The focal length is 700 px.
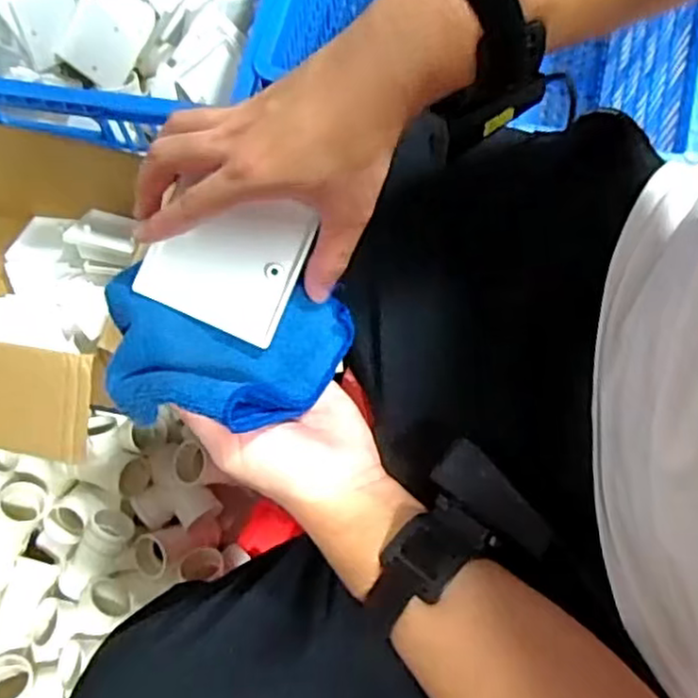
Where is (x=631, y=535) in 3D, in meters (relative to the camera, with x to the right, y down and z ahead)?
(0.136, 0.090, 0.336)

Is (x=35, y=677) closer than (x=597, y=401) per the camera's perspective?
No

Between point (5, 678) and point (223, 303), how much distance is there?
2.136ft

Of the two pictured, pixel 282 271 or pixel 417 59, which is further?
pixel 282 271

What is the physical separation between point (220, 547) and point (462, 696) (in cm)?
63.0

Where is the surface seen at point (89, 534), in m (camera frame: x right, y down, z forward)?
(-0.315, 0.225, 0.846)

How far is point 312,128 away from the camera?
347 millimetres

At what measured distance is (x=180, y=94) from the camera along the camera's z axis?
2.913 feet

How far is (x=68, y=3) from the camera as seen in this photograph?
84.6 cm

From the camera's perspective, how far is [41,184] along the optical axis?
891 mm

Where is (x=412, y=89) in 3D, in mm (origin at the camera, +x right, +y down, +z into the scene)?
(31, -128, 343)

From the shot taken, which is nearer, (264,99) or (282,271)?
(264,99)

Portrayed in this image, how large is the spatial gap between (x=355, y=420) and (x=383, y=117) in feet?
0.549

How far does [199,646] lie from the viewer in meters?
0.403

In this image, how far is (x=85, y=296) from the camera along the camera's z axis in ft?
2.729

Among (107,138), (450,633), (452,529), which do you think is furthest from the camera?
(107,138)

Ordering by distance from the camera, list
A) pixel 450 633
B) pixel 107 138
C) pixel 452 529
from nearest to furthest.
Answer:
pixel 450 633 → pixel 452 529 → pixel 107 138

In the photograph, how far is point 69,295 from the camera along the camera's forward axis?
834 millimetres

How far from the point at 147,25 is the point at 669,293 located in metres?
0.826

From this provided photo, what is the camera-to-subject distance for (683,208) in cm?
43.3

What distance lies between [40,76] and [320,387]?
26.77 inches

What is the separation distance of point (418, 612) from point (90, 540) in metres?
0.623

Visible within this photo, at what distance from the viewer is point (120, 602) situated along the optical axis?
85.0 centimetres
